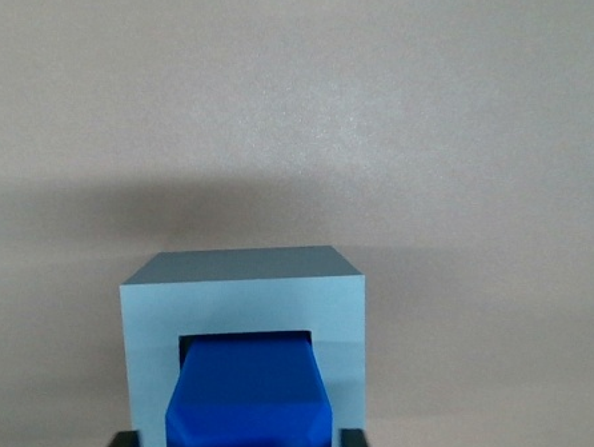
the depth at the spot at 56,202 in centimetres? Use a full sentence.

The depth at the spot at 56,202 is 25.6 centimeters.

How far away from the viewer does the spot at 171,387 sit in centimetres? Use a full sentence.

The camera's distance to the spot at 171,387 comes out to 18.8 centimeters.

What is the true 3D distance from the spot at 56,202 to the spot at 223,234 in centimetres? Use a full sentence.

The spot at 223,234 lies at a distance from the spot at 56,202 of about 8.6 centimeters.

Estimate the camera's range to the spot at 457,250. In centimetres, please. Use a full sentence.

The estimated depth of the spot at 457,250 from the camera is 27.5 centimeters.

What is the distance between the camera and the spot at 57,420 in centimetres? Use a full sentence.

The estimated depth of the spot at 57,420 from the camera is 26.4 centimeters.

How far away from the viewer does the spot at 223,234 sit in centimetres? Use a full sentence.

From the lens, the spot at 223,234 is about 26.5 centimeters away.

Tell me how far into the scene the spot at 21,103 sits, measured from the camera. In centimetres, please. Use a full sentence.

The z-distance from the camera to the spot at 21,103 is 25.2 centimeters.

What's the camera depth reading for the spot at 570,71 in centimetres? Use a full sentence.

Looking through the camera, the spot at 570,71 is about 27.3 centimeters away.

